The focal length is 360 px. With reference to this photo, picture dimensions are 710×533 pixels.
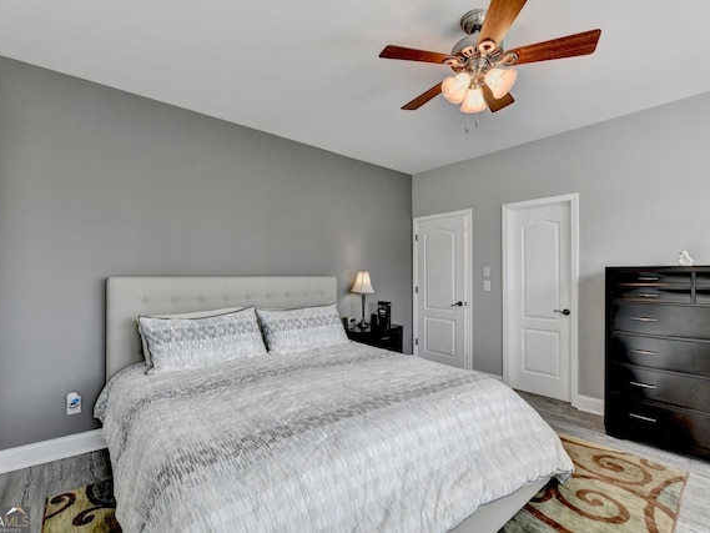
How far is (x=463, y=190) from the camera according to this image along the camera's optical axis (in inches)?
173

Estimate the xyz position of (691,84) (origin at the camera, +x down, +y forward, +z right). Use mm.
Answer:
(-1326, 2677, 2453)

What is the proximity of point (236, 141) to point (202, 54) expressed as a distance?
3.52 feet

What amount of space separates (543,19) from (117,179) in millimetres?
2975

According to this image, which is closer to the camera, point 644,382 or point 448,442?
point 448,442

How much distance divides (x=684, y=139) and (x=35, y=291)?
16.1 ft

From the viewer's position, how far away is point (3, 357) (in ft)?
7.53

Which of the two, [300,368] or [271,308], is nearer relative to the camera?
[300,368]

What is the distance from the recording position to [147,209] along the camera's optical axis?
2.85 metres

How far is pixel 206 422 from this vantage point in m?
1.54

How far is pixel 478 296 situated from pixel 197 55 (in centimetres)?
355

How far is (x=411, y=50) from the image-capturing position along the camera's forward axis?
5.85 feet

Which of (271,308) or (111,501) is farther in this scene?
(271,308)

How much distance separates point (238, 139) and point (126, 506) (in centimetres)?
290

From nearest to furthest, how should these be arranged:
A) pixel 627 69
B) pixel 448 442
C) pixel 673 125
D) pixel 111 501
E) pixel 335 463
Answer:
pixel 335 463, pixel 448 442, pixel 111 501, pixel 627 69, pixel 673 125

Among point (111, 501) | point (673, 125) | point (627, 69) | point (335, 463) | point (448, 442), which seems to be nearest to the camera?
point (335, 463)

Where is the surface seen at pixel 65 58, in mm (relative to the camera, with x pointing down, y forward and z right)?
(-1359, 2348, -1890)

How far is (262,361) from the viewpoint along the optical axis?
8.34 feet

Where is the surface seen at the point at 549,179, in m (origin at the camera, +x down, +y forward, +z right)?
(-0.87, 3.66, 1.95)

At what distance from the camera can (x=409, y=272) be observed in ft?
16.2

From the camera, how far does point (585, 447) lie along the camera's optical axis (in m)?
2.67

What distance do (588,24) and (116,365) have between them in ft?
12.0

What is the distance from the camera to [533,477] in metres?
1.83
